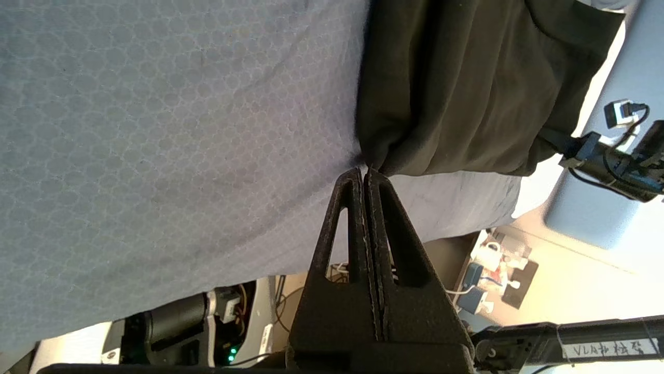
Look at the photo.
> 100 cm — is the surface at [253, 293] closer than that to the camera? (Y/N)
Y
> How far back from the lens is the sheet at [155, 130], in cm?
15.2
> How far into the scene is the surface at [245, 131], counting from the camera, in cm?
18.9
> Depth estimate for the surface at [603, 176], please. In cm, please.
54.7
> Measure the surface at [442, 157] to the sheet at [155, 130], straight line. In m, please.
0.271
